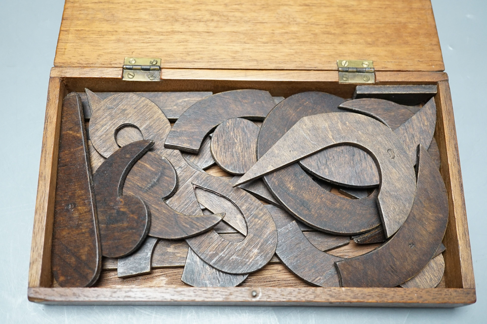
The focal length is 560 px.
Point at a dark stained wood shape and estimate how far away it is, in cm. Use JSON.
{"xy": [74, 204], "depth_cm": 32.9}
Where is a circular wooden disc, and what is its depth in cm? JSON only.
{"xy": [235, 145], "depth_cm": 35.0}
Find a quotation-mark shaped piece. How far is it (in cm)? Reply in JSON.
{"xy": [119, 207], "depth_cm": 32.7}
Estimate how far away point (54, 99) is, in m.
0.348
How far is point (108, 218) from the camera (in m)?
0.326
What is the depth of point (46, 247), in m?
0.318
